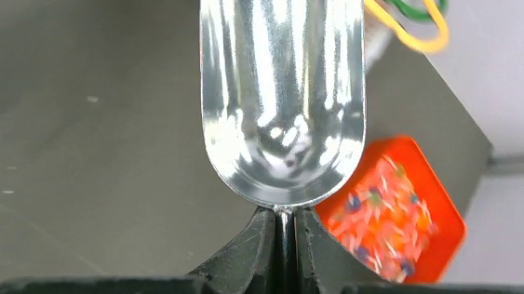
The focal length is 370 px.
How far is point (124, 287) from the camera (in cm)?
3.3
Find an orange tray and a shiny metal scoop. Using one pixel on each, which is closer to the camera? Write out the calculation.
Orange tray: pixel (402, 150), depth ≈ 51.1 cm
Shiny metal scoop: pixel (282, 10), depth ≈ 12.1 cm
Compare the depths: 12.1 < 51.1
Answer: shiny metal scoop
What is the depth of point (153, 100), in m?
0.378
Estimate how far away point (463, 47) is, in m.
0.555
